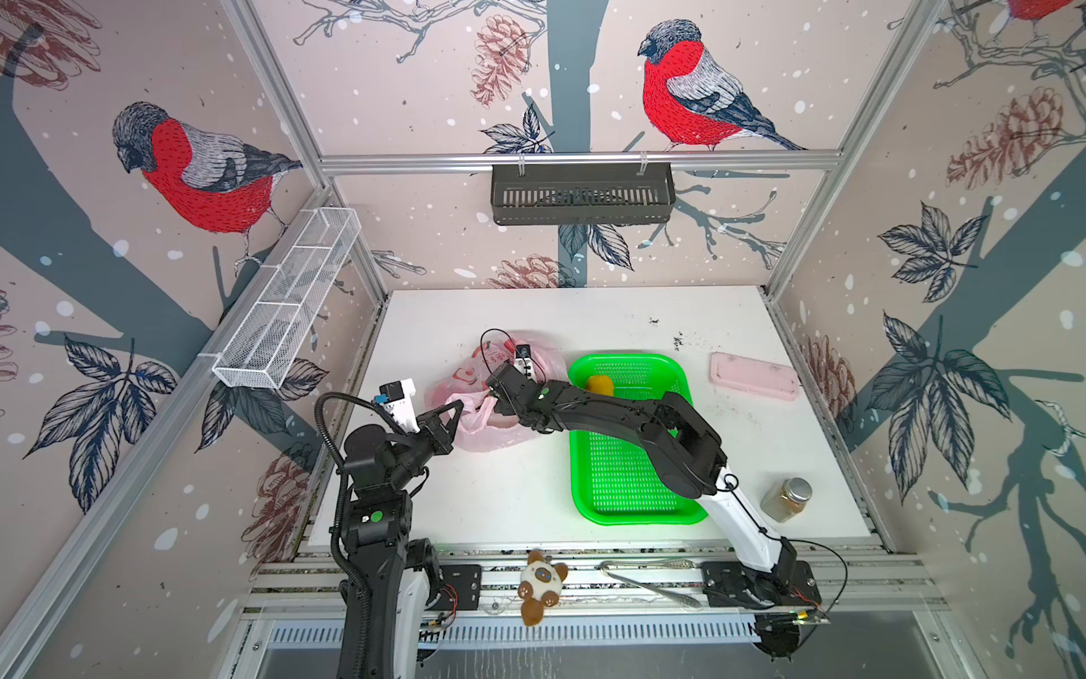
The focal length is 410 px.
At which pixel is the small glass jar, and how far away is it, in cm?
(791, 499), 75.3 cm
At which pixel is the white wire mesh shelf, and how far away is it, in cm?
(261, 349), 71.8 cm
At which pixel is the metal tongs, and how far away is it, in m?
(604, 566), 0.770 m
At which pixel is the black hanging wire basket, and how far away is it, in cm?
(522, 194), 97.4 cm
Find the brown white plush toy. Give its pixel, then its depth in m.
(542, 581), 0.726 m
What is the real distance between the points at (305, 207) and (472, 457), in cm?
67.3
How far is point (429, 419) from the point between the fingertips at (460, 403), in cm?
10.2
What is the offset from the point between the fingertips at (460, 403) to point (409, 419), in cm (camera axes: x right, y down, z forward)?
-6.4, 1.1, -8.5
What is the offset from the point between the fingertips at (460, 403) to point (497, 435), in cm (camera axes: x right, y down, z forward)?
6.0, 7.7, 6.7
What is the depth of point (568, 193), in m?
1.104
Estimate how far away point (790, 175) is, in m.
1.018
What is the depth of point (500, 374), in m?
0.743
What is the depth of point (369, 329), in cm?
123.4
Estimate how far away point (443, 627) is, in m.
0.706
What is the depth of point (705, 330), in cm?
115.3
